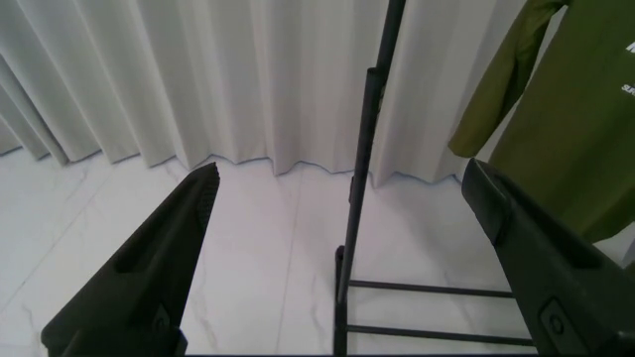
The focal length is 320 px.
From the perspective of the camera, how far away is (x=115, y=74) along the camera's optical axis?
1.125 m

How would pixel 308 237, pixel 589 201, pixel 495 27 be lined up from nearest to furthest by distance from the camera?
pixel 589 201 < pixel 495 27 < pixel 308 237

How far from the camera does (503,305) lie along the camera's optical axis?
1.006 metres

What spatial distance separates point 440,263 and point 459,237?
15.6 centimetres

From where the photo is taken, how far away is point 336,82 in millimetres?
1124

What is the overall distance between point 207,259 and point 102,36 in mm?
810

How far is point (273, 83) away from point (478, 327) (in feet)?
3.374

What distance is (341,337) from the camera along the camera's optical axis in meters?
0.896

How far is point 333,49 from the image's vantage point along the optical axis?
3.434 ft

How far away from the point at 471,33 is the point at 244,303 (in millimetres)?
1074

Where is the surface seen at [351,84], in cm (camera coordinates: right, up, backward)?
(13.2, 33.3, -112.9)

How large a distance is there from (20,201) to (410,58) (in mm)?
1532

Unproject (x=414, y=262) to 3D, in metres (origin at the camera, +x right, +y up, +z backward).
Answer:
(0.346, -0.287, -1.107)

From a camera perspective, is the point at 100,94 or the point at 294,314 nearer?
the point at 294,314

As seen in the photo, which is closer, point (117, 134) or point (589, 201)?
point (589, 201)

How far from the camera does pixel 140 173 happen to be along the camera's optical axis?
137.8cm

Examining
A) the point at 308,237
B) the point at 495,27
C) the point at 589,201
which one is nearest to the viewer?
the point at 589,201

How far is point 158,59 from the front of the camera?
1.081m

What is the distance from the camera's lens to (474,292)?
3.362 feet

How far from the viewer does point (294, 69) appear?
113.9cm

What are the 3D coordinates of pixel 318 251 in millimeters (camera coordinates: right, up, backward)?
(17, -254, -1133)

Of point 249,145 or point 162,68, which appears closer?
point 162,68

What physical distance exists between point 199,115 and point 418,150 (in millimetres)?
890
